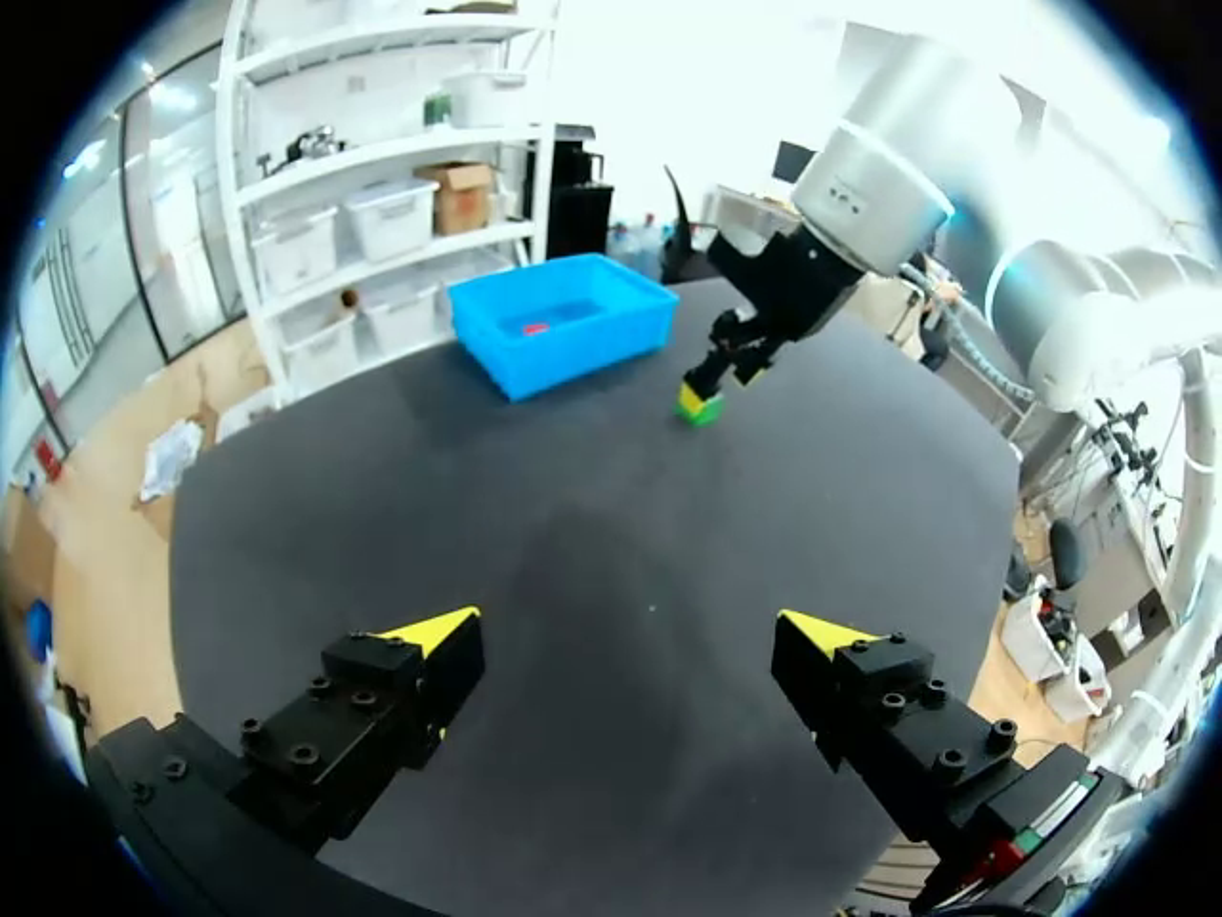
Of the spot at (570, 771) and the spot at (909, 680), the spot at (570, 771) is lower.
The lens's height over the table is 26.4 cm.
